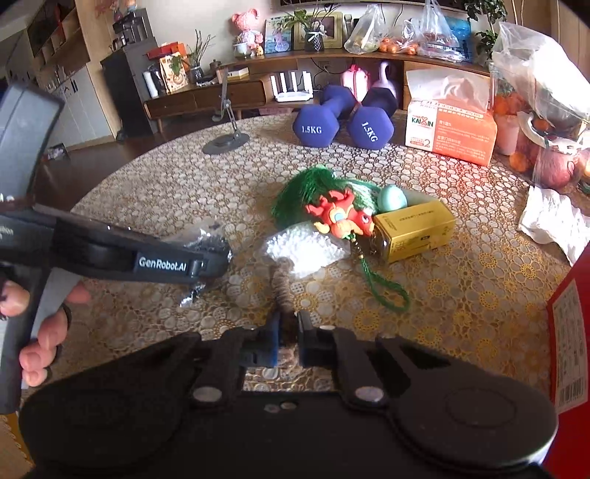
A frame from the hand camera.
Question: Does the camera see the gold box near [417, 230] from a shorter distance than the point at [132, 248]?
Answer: no

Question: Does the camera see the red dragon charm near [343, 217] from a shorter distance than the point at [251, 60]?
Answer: yes

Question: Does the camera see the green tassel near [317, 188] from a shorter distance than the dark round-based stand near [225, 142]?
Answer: yes

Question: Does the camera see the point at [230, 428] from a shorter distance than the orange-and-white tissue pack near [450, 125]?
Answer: yes

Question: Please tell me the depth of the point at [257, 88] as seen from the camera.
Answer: Close to 150.0 centimeters.

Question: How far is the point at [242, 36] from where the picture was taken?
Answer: Maybe 144.2 centimeters.

